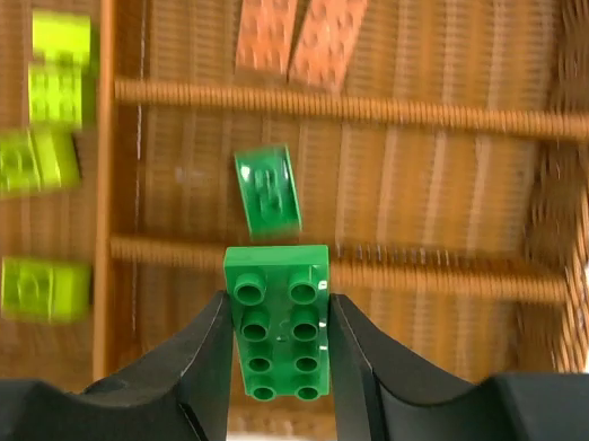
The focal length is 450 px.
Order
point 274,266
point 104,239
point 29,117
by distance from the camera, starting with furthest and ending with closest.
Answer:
point 29,117 > point 104,239 > point 274,266

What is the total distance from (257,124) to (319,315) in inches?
6.74

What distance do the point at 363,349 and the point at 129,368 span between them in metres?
0.047

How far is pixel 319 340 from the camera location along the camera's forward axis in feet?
0.473

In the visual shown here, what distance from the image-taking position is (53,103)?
0.853 ft

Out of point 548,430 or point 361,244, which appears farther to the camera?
point 361,244

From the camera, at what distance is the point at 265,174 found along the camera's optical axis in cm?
26.6

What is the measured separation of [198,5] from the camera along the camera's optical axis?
0.893ft

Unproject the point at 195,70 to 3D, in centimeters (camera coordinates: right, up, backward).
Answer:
(-6.1, 9.3, -27.7)

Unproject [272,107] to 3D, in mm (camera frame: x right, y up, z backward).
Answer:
(-12, 59, -234)

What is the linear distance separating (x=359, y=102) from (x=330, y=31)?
5.9cm

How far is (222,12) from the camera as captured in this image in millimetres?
273

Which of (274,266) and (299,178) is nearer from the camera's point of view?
(274,266)

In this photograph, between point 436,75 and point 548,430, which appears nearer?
point 548,430

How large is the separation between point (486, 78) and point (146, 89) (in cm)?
20.1

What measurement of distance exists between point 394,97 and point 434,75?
0.028m

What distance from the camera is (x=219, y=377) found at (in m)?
0.098

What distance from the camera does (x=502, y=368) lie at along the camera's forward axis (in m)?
0.298

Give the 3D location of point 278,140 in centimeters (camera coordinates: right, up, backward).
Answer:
(-1.0, 5.1, -28.4)

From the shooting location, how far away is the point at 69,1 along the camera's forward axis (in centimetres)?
27.2

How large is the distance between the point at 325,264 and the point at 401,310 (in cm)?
18.3

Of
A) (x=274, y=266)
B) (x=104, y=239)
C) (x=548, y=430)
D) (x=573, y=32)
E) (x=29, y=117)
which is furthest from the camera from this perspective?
(x=29, y=117)

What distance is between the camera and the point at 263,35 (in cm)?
26.4
